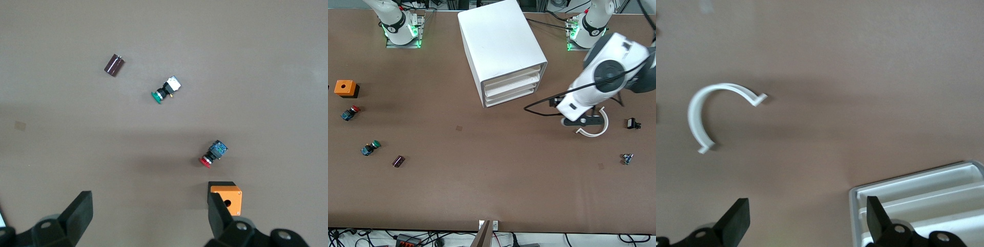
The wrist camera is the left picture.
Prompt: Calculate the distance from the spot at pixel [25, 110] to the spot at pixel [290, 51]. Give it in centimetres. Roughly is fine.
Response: 75

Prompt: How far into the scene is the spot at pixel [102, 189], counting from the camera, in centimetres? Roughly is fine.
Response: 58

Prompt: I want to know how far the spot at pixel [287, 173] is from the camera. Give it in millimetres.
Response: 584

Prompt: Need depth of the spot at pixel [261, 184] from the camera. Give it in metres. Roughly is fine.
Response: 0.59

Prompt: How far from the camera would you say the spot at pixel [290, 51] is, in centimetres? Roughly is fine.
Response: 54

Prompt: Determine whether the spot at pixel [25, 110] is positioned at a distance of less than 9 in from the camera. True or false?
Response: false

